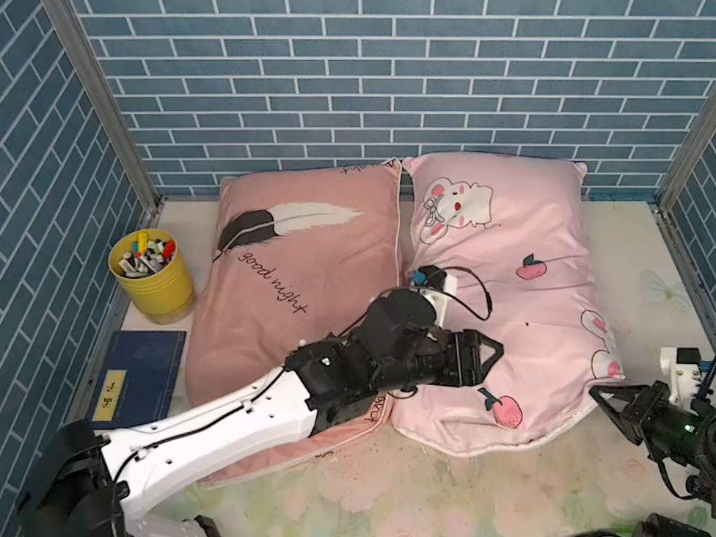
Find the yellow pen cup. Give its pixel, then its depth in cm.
(148, 262), 94.5 cm
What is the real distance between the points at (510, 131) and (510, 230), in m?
0.235
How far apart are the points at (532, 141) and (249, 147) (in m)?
0.609
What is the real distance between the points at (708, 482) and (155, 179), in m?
1.163
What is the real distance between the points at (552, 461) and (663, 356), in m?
0.258
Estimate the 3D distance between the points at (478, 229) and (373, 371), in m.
0.531
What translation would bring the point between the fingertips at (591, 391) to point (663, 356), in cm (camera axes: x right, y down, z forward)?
8.6, -5.5, -2.9
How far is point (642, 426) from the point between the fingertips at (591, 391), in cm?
10.9
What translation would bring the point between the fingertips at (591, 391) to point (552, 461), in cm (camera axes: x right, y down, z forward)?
-2.5, 13.8, 10.1
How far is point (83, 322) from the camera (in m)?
1.007
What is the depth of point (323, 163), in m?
1.191
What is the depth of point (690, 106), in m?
1.088
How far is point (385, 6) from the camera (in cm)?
92.5
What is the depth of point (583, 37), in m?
0.976
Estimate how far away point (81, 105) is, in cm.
100.4
